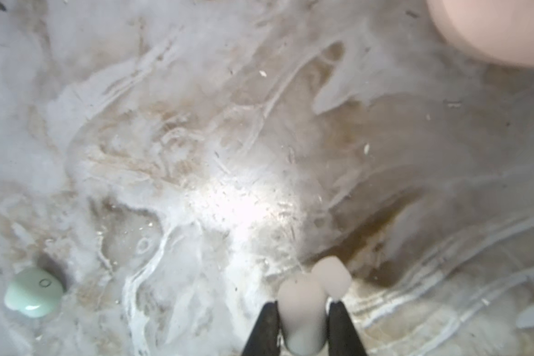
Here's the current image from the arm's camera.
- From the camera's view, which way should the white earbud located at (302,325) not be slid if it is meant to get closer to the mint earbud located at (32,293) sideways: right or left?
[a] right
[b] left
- [a]
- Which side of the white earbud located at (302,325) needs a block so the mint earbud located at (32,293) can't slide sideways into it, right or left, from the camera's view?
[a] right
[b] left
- [b]
